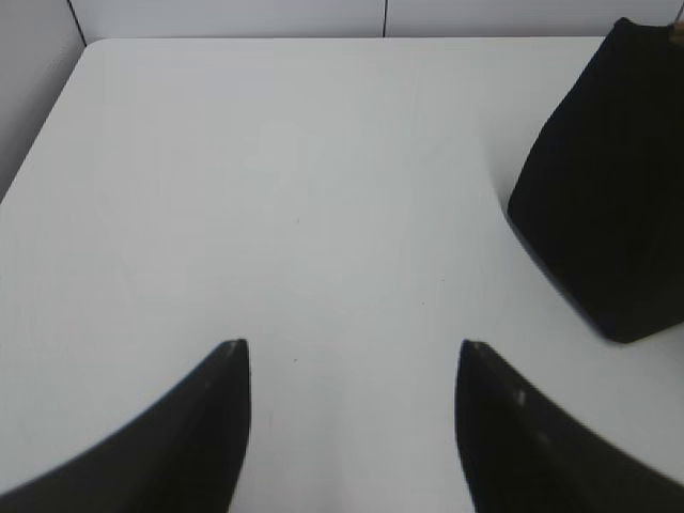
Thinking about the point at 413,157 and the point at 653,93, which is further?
the point at 413,157

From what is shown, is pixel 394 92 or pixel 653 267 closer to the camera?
pixel 653 267

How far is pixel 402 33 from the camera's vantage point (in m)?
0.680

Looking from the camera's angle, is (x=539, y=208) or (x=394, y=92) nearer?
(x=539, y=208)

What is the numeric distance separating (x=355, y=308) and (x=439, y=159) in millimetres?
189

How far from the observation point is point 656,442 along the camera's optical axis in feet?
1.010

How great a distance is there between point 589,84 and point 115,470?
0.342 metres

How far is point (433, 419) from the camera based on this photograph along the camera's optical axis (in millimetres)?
316

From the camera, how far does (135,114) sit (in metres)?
0.535

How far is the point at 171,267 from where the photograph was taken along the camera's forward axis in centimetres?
39.5

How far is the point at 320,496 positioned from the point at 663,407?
0.214 metres

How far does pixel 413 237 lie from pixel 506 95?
9.60 inches

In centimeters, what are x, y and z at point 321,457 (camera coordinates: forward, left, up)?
(30.0, 1.2, -12.4)

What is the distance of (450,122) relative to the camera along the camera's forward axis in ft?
1.744

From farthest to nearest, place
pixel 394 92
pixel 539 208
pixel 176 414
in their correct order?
pixel 394 92, pixel 539 208, pixel 176 414

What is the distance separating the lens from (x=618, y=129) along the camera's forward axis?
0.315 metres

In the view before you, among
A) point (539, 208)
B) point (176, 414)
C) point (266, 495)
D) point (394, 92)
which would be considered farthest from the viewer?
point (394, 92)

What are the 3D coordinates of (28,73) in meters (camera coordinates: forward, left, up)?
(0.535, 0.317, 0.167)

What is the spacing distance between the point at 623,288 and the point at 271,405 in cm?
23.1

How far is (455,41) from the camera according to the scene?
0.649m

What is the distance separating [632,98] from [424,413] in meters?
0.219

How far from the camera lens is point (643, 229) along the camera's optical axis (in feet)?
1.020

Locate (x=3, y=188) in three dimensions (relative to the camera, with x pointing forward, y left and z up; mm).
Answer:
(489, 312, 47)
